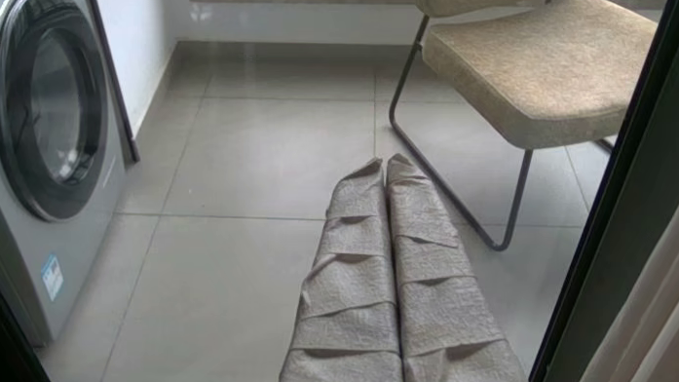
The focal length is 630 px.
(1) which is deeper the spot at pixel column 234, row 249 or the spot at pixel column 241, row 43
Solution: It would be the spot at pixel column 241, row 43.
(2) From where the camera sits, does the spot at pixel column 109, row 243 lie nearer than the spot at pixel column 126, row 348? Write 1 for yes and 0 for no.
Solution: 0
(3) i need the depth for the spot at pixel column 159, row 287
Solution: It's about 135 centimetres away.
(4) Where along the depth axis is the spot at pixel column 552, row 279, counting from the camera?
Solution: I'd estimate 134 centimetres.
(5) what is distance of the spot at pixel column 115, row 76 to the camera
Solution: 144 centimetres.
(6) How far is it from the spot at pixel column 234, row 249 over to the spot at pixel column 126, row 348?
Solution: It comes to 31 centimetres.
